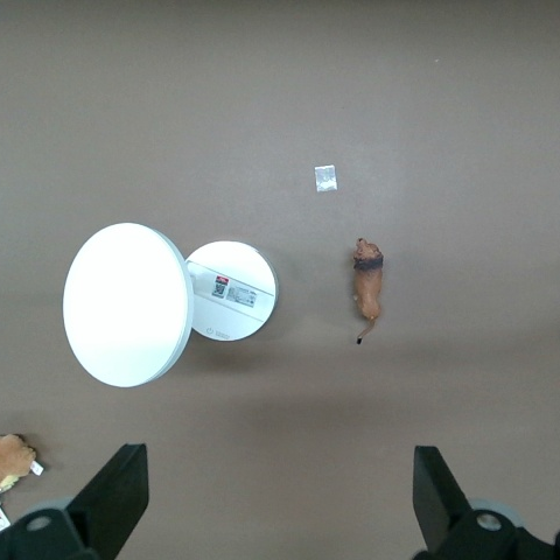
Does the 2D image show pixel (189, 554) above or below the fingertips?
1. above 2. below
2. below
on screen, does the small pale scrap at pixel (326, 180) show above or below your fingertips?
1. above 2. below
1. above
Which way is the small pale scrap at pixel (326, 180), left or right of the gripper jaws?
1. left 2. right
2. right
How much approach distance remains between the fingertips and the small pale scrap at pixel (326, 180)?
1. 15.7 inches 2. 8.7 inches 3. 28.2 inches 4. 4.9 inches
1. 15.7 inches
